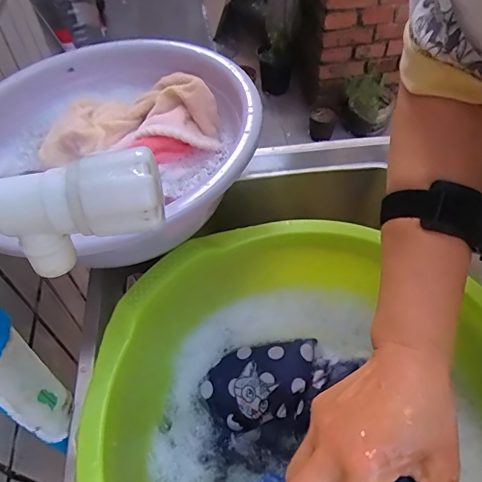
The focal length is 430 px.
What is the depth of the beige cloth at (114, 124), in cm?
49.5
